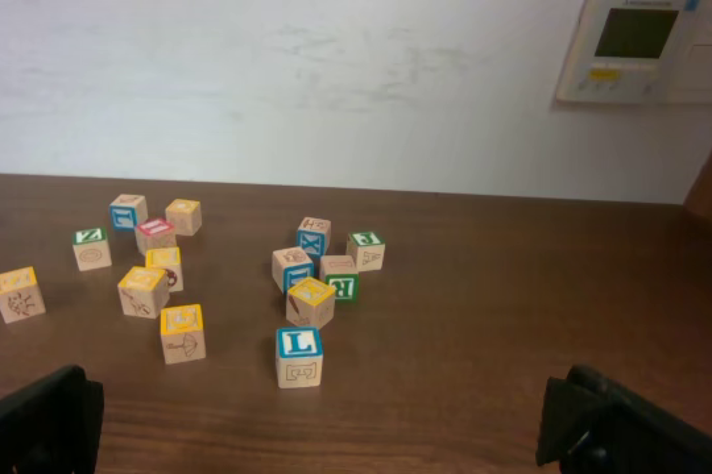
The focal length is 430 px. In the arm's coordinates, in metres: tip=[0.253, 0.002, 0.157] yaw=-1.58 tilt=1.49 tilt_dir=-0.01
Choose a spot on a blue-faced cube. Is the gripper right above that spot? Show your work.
Blue-faced cube: pixel (293, 267)
Going straight down, the gripper lands: below the picture
Error right in the picture ≈ -0.004 m
Error up in the picture ≈ 0.269 m
Picture right, in the arm's axes = (cos(yaw), sin(yaw)) = (cos(-1.58), sin(-1.58)) = (-0.009, -1.000)
Picture up, in the arm's axes = (-sin(yaw), cos(yaw)) = (1.000, -0.009)
Move = error right · picture right + error up · picture up = -0.004 · (-0.009, -1.000) + 0.269 · (1.000, -0.009) = (0.269, 0.002) m
Target = tip + move = (0.253, 0.002) + (0.269, 0.002) = (0.522, 0.004) m
Distance to move = √(0.269² + 0.002²) = 0.269 m
Lined up (within 0.02 m)? 0.269 ≥ 0.02, so no
